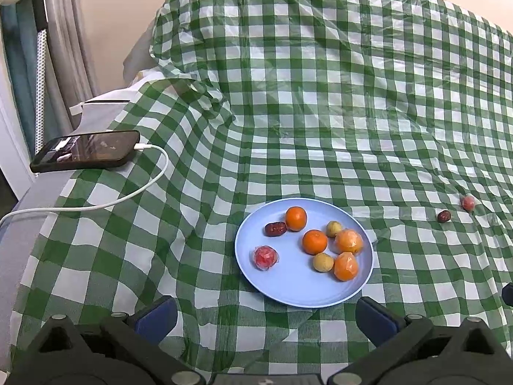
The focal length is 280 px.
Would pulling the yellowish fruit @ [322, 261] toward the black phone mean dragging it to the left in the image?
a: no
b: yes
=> b
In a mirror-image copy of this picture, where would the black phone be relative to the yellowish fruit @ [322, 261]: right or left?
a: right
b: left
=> a
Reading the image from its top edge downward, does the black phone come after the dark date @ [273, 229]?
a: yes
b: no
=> b
